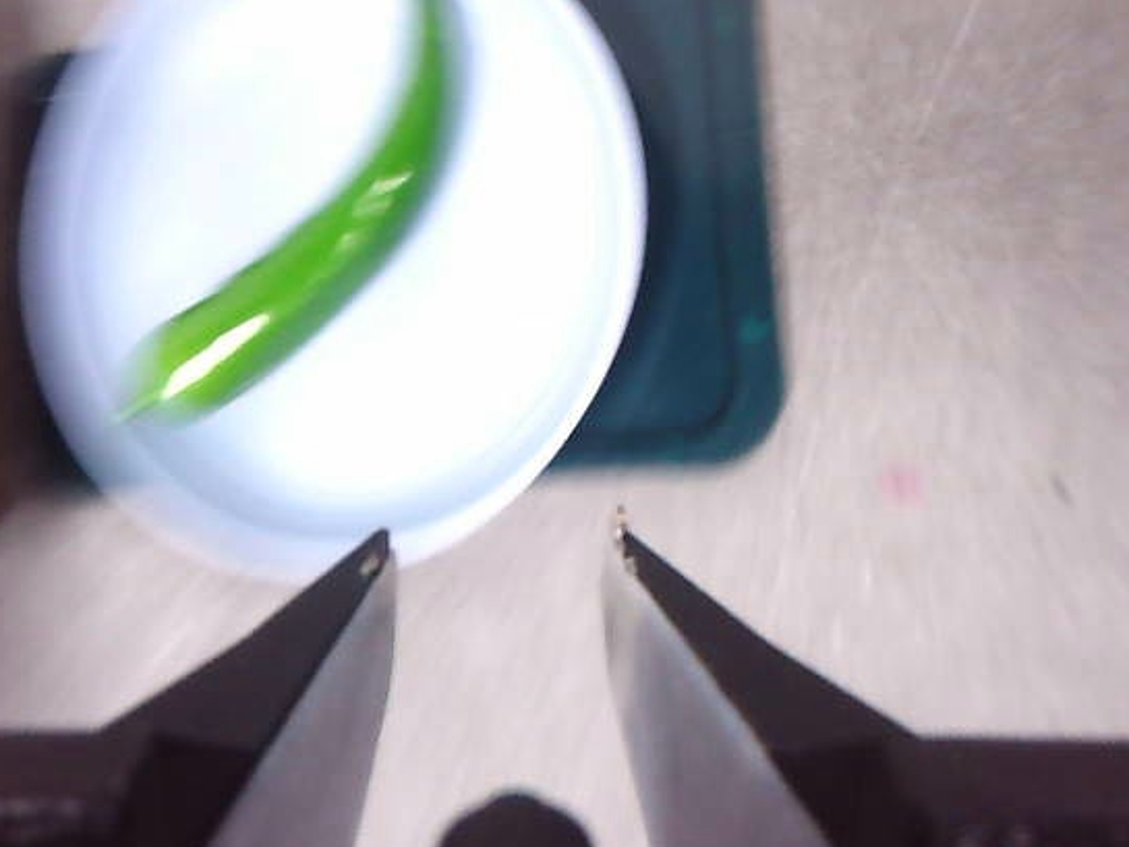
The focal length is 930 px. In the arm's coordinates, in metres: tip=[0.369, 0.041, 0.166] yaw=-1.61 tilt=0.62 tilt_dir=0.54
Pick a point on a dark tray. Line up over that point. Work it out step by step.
Dark tray: at (703, 274)
Where the gripper would land: (690, 549)
Gap right in the picture: about 0.007 m
Gap up in the picture: about 0.075 m
Picture right, in the arm's axes = (cos(yaw), sin(yaw)) = (cos(-1.61), sin(-1.61)) = (-0.039, -0.999)
Picture up, in the arm's axes = (-sin(yaw), cos(yaw)) = (0.999, -0.039)
Move = gap right * picture right + gap up * picture up = 0.007 * (-0.039, -0.999) + 0.075 * (0.999, -0.039) = (0.075, -0.010) m
Goal = tip + move = (0.369, 0.041) + (0.075, -0.010) = (0.444, 0.031) m
Length of the move = sqrt(0.075^2 + (-0.010)^2) = 0.076 m
Lined up to begin with (within 0.02 m)? 0.076 >= 0.02, so no
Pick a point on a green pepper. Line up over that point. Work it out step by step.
Green pepper: at (307, 253)
Where the gripper would land: (690, 549)
Gap right in the picture: about -0.098 m
Gap up in the picture: about 0.081 m
Picture right, in the arm's axes = (cos(yaw), sin(yaw)) = (cos(-1.61), sin(-1.61)) = (-0.039, -0.999)
Picture up, in the arm's axes = (-sin(yaw), cos(yaw)) = (0.999, -0.039)
Move = gap right * picture right + gap up * picture up = -0.098 * (-0.039, -0.999) + 0.081 * (0.999, -0.039) = (0.085, 0.095) m
Goal = tip + move = (0.369, 0.041) + (0.085, 0.095) = (0.454, 0.136) m
Length of the move = sqrt(0.085^2 + 0.095^2) = 0.127 m
Lined up to begin with (within 0.02 m)? 0.127 >= 0.02, so no
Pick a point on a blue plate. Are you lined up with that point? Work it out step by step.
Blue plate: at (506, 295)
Where the gripper would land: (690, 549)
Gap right in the picture: about -0.049 m
Gap up in the picture: about 0.072 m
Picture right, in the arm's axes = (cos(yaw), sin(yaw)) = (cos(-1.61), sin(-1.61)) = (-0.039, -0.999)
Picture up, in the arm's axes = (-sin(yaw), cos(yaw)) = (0.999, -0.039)
Move = gap right * picture right + gap up * picture up = -0.049 * (-0.039, -0.999) + 0.072 * (0.999, -0.039) = (0.074, 0.046) m
Goal = tip + move = (0.369, 0.041) + (0.074, 0.046) = (0.443, 0.087) m
Length of the move = sqrt(0.074^2 + 0.046^2) = 0.087 m
Lined up (within 0.02 m)? 0.087 >= 0.02, so no
